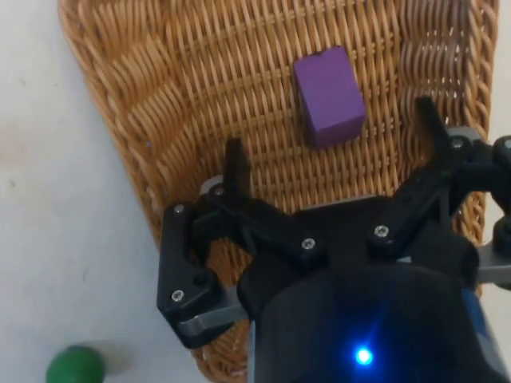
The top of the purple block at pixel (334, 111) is 4 cm above the table.
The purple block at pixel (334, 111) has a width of 3 cm.
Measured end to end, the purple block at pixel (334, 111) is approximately 5 cm.
